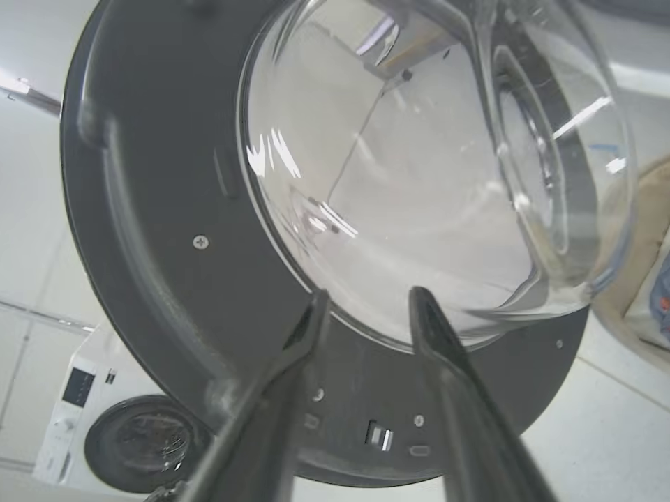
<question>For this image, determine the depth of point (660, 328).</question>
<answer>350 millimetres</answer>
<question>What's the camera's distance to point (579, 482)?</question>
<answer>456 millimetres</answer>
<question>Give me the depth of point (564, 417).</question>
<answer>511 millimetres</answer>
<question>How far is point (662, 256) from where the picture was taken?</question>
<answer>391 millimetres</answer>
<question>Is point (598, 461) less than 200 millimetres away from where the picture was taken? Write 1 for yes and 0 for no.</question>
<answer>0</answer>
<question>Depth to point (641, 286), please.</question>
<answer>393 millimetres</answer>
